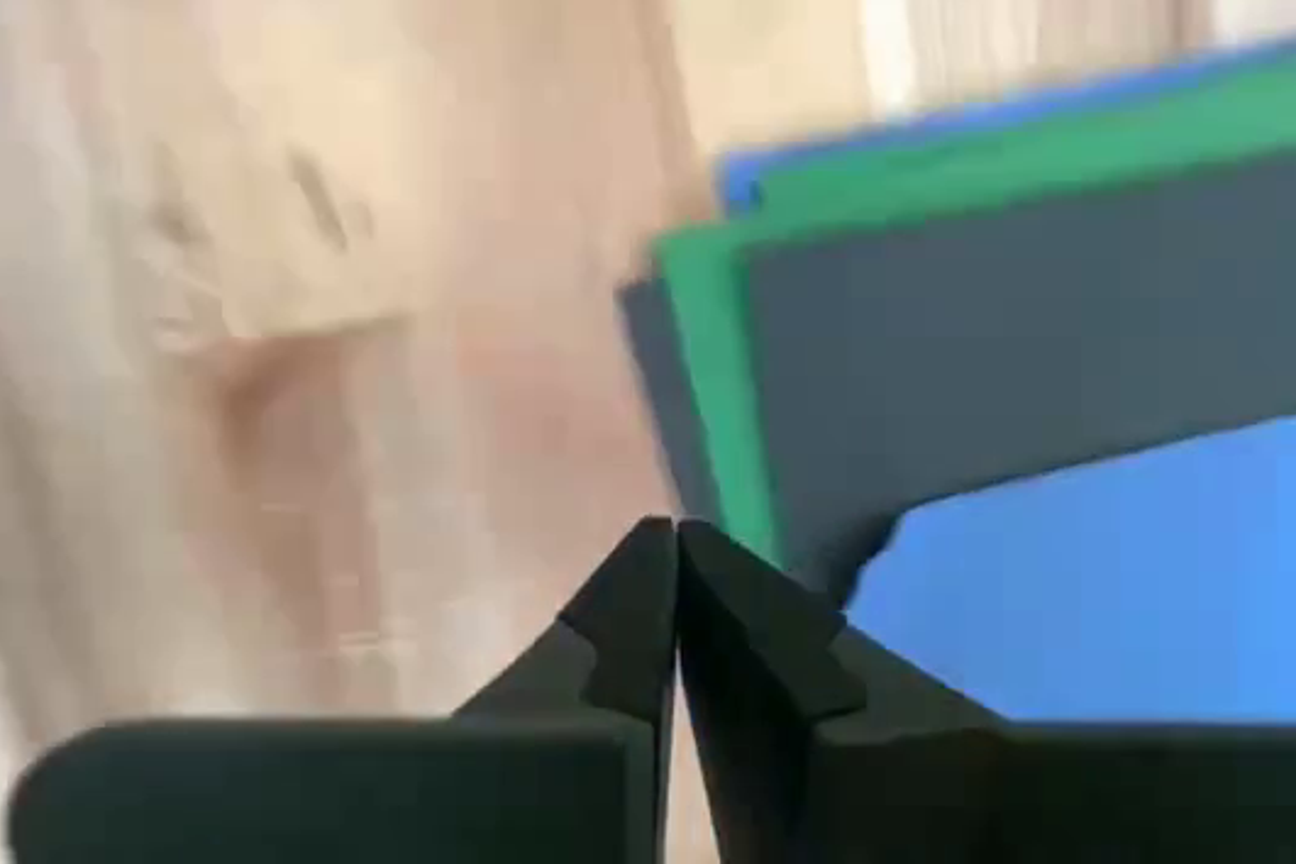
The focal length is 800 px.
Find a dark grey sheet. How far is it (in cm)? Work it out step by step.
Location: (994, 347)
Edge pixels: (1062, 196), (1107, 454)
Size in pixels = √((1107 - 1062)² + (454 - 196)²) = 262 px
True size ≈ 5.8 cm
Depth = focal length · true size / size in pixels = 800 · 5.8 / 262 = 17.7 cm
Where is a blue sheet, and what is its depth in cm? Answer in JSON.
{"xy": [1153, 584], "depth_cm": 18.7}
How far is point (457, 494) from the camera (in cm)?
14.4
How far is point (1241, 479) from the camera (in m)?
0.19
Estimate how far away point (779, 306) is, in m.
0.15
